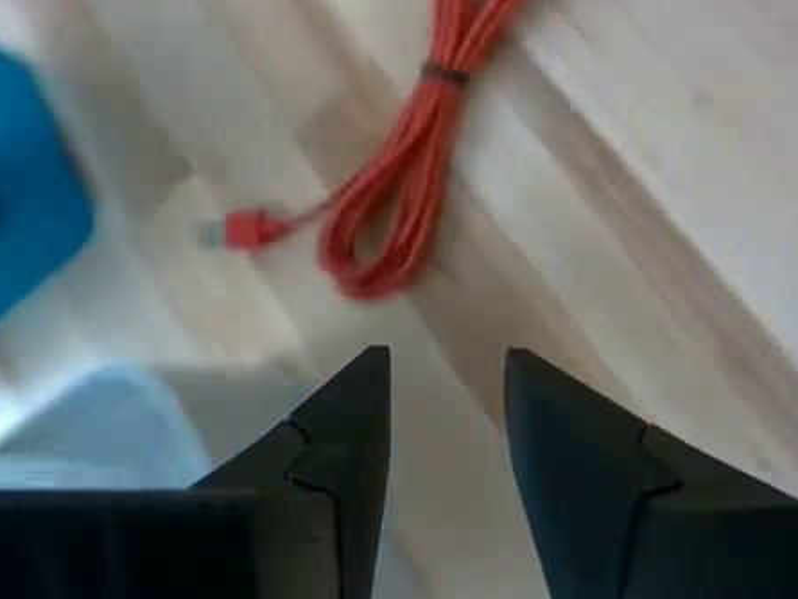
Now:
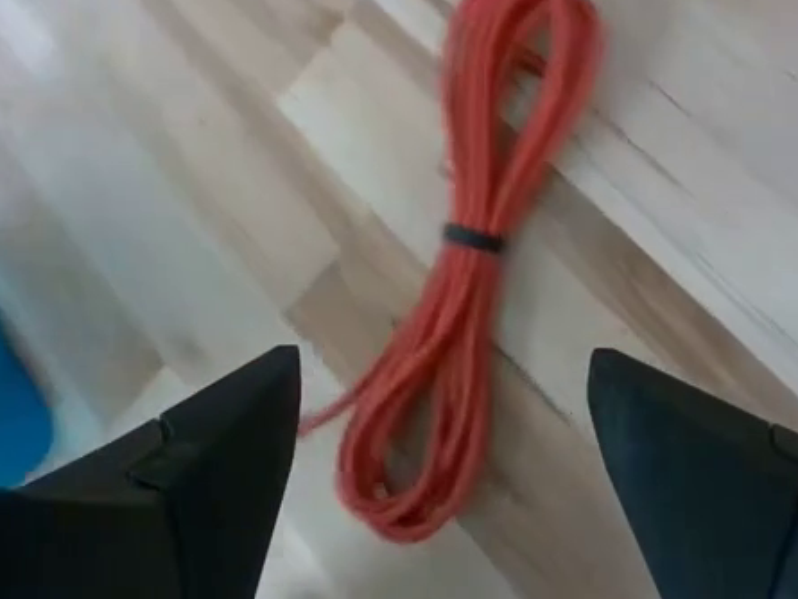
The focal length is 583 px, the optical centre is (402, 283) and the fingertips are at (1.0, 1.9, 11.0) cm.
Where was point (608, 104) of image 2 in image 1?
out of view
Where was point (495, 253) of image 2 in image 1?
[457, 86]
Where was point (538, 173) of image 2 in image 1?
[496, 27]
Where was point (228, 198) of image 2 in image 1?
[261, 41]
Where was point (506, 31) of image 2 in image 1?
out of view
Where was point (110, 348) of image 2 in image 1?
[148, 156]
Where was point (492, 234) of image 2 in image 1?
[455, 69]
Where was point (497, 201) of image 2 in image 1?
[462, 46]
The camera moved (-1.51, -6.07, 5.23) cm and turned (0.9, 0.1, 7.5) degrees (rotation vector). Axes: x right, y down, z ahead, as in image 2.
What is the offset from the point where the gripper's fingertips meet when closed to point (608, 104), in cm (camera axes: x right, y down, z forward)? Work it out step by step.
Same point in image 1: out of view, so can't triangulate
Depth ~ 15.5 cm
Right of the camera = (x - centre x) * depth / focal length = (608 - 402) * 15.5 / 583 = 5.5 cm
Down from the camera = (y - centre y) * depth / focal length = (104 - 283) * 15.5 / 583 = -4.8 cm
Offset = (right, down, depth) - fingertips = (5.5, -4.8, 15.5) - (1.0, 1.9, 11.0) = (4.5, -6.7, 4.5) cm
Between the fingers? no
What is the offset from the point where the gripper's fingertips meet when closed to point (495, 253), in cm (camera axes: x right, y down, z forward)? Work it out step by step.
Same point in image 1: (457, 86)
Lens distortion: small
Corrected for the turn = (457, 86) rotated by (-0.9, -0.1, -7.5) degrees = (430, 91)
Disparity in y = 91 - 253 = -162 px
Pixels from centre = 91 - 283 = -192 px
Depth = (focal length * move down - pixels from centre * move ahead) / disparity = (583 * (-6.07) - (-192) * 5.23) / (-162) = (-3538.81 - (-1004.16)) / (-162) = -2534.65 / (-162) = 15.6 cm
Right of the camera = (x - centre x) * depth / focal length = (495 - 402) * 15.6 / 583 = 2.5 cm
Down from the camera = (y - centre y) * depth / focal length = (253 - 283) * 15.6 / 583 = -0.8 cm
Offset = (right, down, depth) - fingertips = (2.5, -0.8, 15.6) - (1.0, 1.9, 11.0) = (1.5, -2.7, 4.6) cm
Between the fingers? no
